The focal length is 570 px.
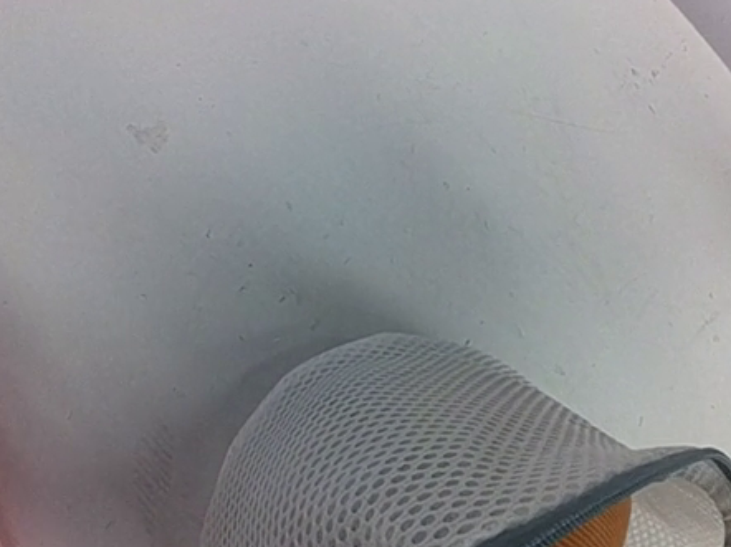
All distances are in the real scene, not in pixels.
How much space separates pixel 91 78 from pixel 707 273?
39.1 centimetres

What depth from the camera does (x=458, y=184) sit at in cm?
29.1

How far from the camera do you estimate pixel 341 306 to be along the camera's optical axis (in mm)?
250

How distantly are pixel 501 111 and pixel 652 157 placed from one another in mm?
125

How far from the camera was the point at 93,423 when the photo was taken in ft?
0.662

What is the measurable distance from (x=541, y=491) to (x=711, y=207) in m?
0.369

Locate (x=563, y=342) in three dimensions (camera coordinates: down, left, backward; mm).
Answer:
(36, -103, -281)

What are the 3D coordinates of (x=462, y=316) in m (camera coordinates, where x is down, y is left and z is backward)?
(0.020, -0.046, -0.268)

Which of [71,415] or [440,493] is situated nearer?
[440,493]

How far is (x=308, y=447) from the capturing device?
0.137m

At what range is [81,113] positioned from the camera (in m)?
0.240

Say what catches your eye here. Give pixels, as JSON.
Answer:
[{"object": "white mesh laundry bag", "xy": [399, 488]}]

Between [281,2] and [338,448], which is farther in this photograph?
[281,2]

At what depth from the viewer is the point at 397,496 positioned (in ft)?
0.333

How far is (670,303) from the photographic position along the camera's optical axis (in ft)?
1.042

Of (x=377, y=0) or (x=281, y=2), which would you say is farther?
(x=377, y=0)

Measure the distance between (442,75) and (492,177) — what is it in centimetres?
6.9

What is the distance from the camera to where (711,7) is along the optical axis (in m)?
0.452
